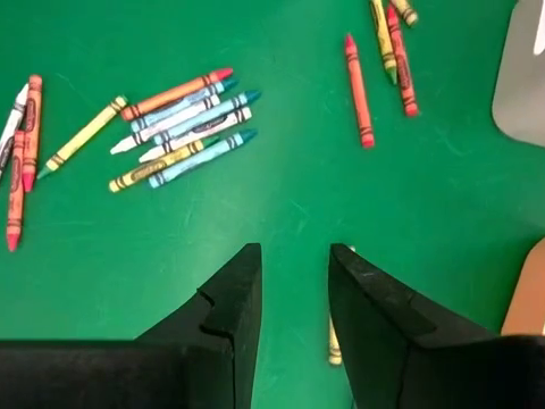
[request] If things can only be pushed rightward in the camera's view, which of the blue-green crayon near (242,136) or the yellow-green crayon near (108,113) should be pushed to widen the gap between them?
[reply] The blue-green crayon.
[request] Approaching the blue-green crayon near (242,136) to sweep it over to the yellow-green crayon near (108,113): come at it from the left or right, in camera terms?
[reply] Right.
